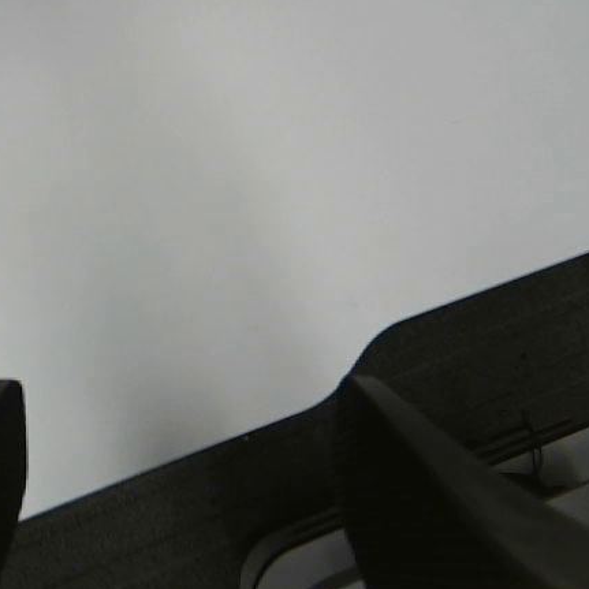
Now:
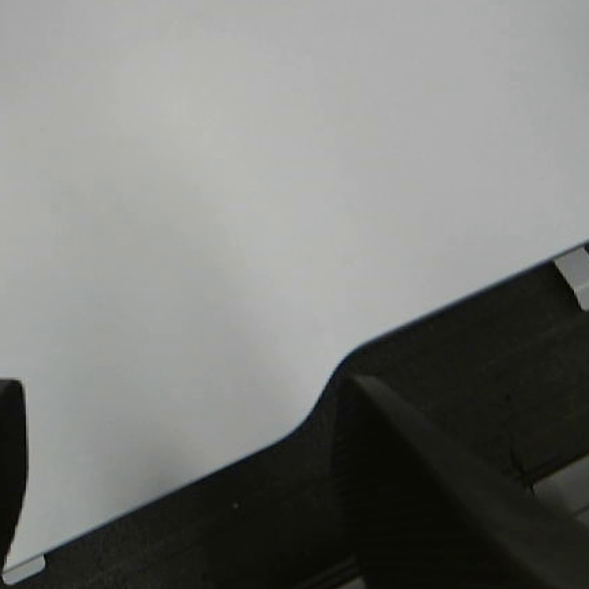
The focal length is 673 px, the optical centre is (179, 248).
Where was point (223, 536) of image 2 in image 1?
[232, 466]
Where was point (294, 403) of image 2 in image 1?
[329, 374]
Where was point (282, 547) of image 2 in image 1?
[287, 480]
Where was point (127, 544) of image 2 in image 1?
hidden
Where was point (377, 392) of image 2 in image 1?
on the gripper
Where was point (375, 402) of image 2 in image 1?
on the gripper
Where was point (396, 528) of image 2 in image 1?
on the gripper
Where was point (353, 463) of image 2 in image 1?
on the gripper
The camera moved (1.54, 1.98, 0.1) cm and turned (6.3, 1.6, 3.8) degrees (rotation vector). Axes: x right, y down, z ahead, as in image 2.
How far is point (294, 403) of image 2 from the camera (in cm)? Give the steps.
Match in image 1: (329, 374)
Lens distortion: small
Without the rotation = (329, 374) rotated by (-6.3, -1.6, -3.8) degrees = (324, 442)
Parallax in y = 442 - 403 = 39 px
Pixels from centre = 442 - 248 = 194 px
Depth = (focal length · move down - pixels from centre · move ahead) / parallax = (673 · 1.98 - 194 · 0.1) / 39 = (1332.54 - 19.4) / 39 = 1313.14 / 39 = 33.7 cm
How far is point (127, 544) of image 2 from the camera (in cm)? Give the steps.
Match in image 1: hidden, so can't triangulate
Estimated depth ≈ 102.3 cm
